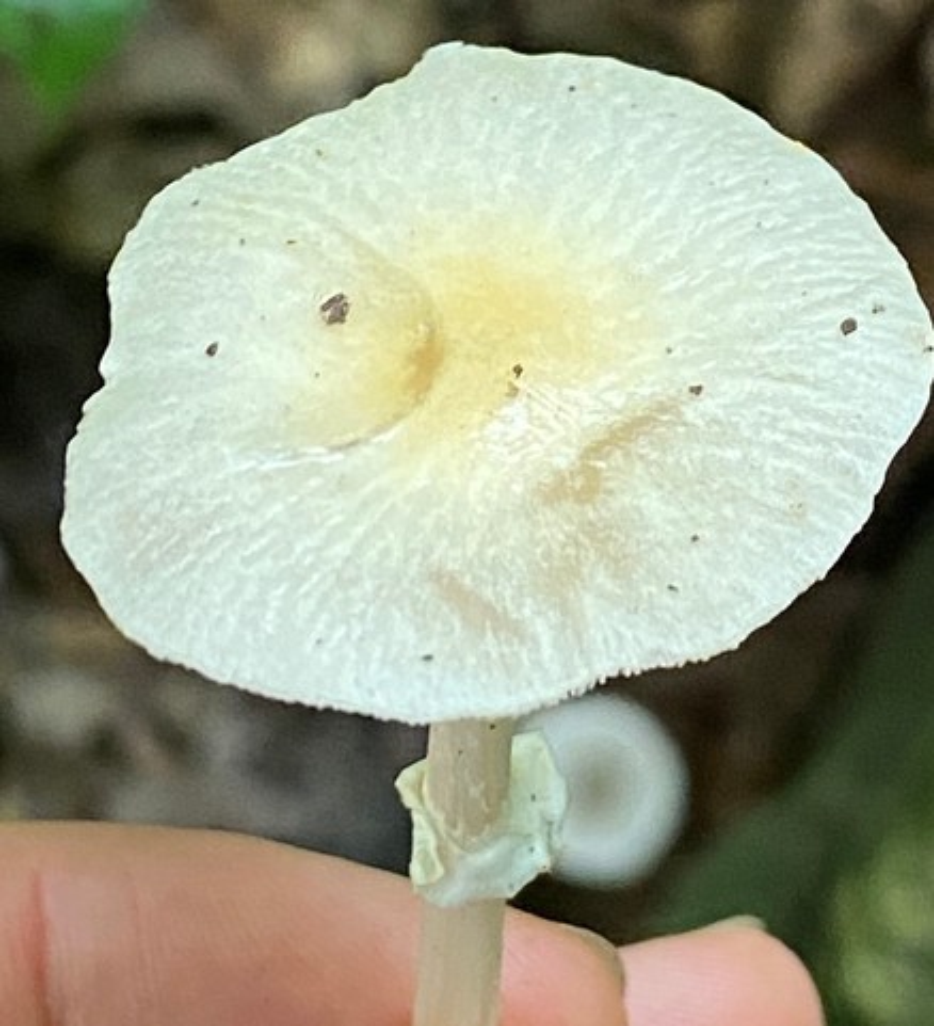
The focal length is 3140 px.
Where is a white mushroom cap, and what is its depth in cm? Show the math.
Position in the image: (615, 788)
Opposite edges: (602, 696), (627, 882)
Span in pixels = √((627 − 602)² + (882 − 696)²) = 188 px
Real span ≈ 3.0 cm
Distance from the camera = focal length × real span ÷ span in pixels = 3140 × 3.0 ÷ 188 = 50.1 cm
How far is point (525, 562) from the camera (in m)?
0.306
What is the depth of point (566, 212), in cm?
32.6
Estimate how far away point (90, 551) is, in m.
0.309
